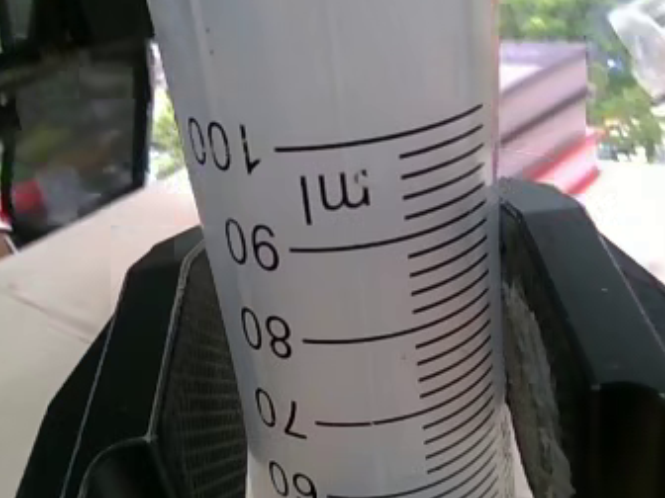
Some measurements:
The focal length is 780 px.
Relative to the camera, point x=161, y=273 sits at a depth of 8.1 cm.
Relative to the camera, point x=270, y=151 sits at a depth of 7.0 cm.
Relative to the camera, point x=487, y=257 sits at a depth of 8.2 cm.
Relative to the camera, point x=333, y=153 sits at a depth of 6.9 cm.
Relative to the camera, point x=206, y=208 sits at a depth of 7.8 cm.
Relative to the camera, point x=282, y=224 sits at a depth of 7.3 cm.
